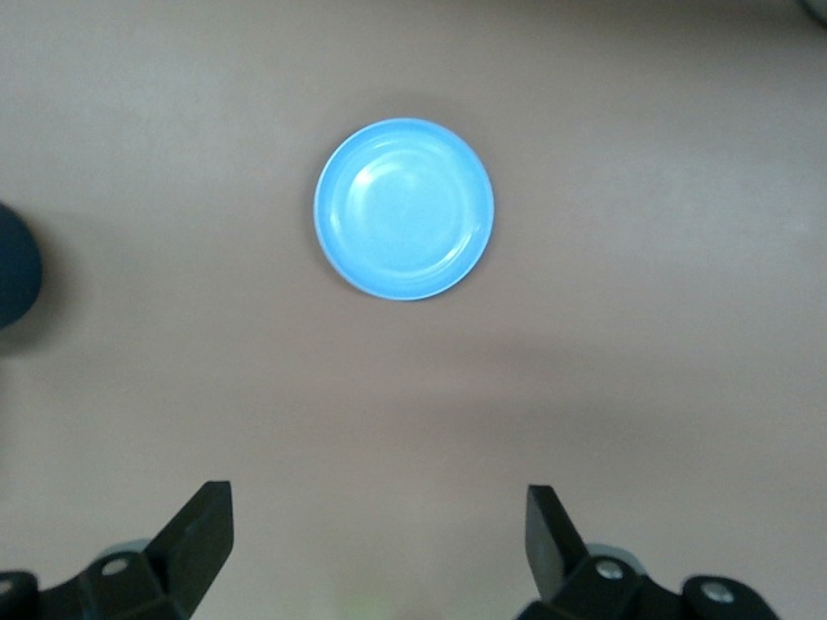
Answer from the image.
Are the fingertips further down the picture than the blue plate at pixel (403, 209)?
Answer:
yes
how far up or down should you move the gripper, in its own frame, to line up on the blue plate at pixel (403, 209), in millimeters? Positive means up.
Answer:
128
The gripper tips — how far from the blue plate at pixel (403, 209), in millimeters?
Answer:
447
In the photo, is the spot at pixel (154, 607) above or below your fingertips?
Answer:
below
